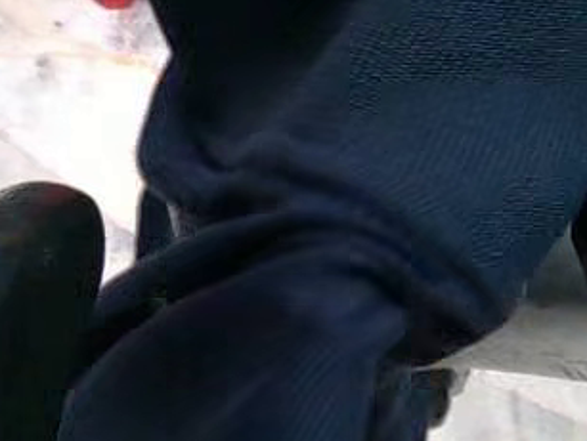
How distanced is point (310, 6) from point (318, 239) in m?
0.047

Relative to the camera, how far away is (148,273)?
0.335ft

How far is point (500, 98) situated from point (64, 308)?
55mm

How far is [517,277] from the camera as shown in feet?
0.304

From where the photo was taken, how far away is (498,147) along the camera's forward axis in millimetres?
90

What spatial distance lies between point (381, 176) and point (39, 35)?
971 millimetres

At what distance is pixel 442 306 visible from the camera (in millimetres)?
89

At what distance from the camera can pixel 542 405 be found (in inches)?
36.15

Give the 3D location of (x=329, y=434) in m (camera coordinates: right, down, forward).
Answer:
(0.004, 0.022, 0.081)

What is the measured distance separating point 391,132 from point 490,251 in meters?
0.018

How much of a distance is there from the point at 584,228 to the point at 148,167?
0.082 meters

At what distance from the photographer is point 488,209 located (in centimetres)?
8.9

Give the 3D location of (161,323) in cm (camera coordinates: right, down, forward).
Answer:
(-1.6, 1.3, 9.6)

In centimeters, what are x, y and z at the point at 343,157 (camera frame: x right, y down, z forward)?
(0.6, -0.7, 9.0)

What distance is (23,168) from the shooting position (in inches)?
34.98

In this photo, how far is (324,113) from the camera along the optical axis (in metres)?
0.094

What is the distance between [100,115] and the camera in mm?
940
